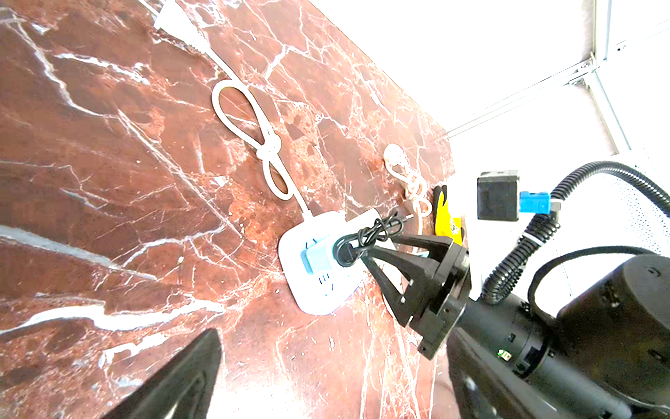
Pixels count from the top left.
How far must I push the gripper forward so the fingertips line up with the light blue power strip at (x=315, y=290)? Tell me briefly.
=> Approximately 0.128 meters.
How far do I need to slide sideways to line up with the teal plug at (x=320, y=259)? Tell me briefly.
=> About 0.012 meters to the left.
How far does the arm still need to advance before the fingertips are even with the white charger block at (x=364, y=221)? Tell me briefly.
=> Still 0.151 meters.
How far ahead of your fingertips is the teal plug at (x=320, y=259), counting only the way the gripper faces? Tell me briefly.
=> I'd say 0.129 meters.
